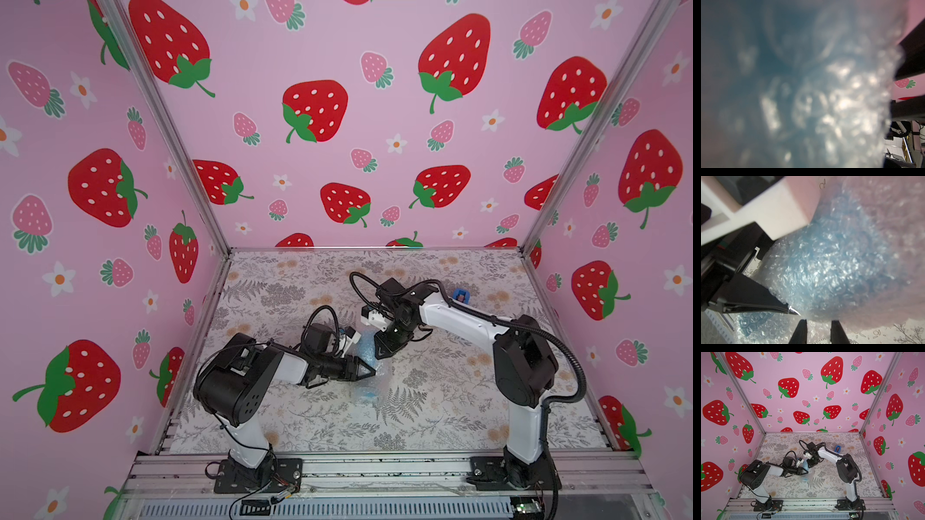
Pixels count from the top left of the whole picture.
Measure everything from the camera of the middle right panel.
- Find the depth of the bowl at [833, 266]. Report lengths in centimetres. Answer in a sentence.
- Seen from the camera, the bowl at [833, 266] lies at a depth of 6.1 cm.
- What distance is the spot at [776, 319] from the camera at? Report lengths in centimetres. Answer in a sentence.
- The camera is separated from the spot at [776, 319] by 13.8 cm.
- Which has the larger depth value, the spot at [701, 300] or the spot at [880, 177]? Answer in a sentence.
- Comparing how far the spot at [701, 300] and the spot at [880, 177] are from the camera, the farther is the spot at [701, 300].
- Is the spot at [758, 283] less than 20 cm away from where the picture was taken?
- yes
